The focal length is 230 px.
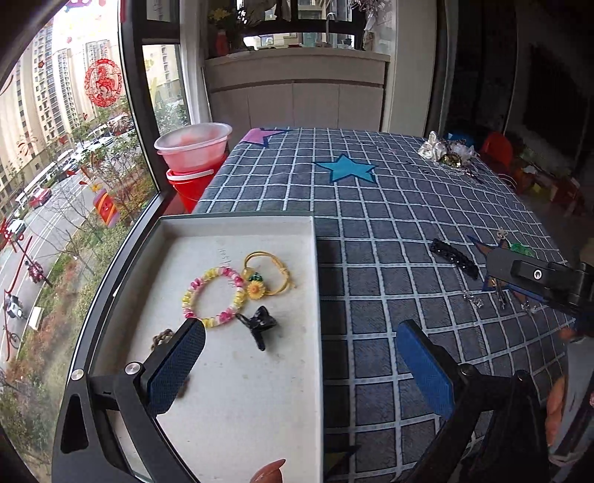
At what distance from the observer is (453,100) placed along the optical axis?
4.042 ft

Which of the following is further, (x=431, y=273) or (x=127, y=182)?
(x=127, y=182)

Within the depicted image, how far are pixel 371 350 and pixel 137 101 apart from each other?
1310mm

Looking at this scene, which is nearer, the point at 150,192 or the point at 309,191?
the point at 309,191

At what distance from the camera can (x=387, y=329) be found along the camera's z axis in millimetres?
200

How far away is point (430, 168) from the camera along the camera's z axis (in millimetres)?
443

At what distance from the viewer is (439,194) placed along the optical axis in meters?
0.364

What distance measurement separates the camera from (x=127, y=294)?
19.8 centimetres

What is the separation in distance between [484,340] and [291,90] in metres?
1.496

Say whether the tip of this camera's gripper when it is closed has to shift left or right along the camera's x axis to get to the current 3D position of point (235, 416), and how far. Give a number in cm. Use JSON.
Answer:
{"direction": "left", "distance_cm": 5.1}

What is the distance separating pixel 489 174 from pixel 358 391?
2.261 feet

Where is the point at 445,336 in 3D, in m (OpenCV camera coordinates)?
(0.149, 0.083, 0.189)

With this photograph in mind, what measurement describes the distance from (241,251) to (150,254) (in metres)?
0.122

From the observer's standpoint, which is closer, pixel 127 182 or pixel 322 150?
pixel 322 150

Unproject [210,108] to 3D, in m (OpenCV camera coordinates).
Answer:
(-0.565, -0.918, 1.155)

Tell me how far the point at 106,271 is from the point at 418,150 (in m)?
1.193

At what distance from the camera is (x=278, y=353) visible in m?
0.184

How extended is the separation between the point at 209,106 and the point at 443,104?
58.10 inches

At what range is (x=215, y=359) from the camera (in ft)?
0.581

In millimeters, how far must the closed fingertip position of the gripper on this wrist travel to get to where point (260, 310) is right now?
71

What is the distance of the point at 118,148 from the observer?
71.6 centimetres

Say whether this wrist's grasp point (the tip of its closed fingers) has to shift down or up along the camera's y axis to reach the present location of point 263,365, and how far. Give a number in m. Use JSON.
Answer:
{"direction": "down", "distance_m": 0.059}

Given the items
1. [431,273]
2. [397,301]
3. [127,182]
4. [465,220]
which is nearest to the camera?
[397,301]

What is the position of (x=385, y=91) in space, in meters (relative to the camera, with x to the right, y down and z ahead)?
(0.548, -1.034, 1.114)

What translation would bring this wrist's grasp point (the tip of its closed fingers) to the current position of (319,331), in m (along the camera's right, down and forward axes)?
(0.015, 0.024, 0.036)

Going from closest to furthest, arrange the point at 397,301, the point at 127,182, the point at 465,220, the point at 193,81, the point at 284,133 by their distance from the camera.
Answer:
1. the point at 397,301
2. the point at 465,220
3. the point at 284,133
4. the point at 127,182
5. the point at 193,81

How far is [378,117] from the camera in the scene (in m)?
1.260
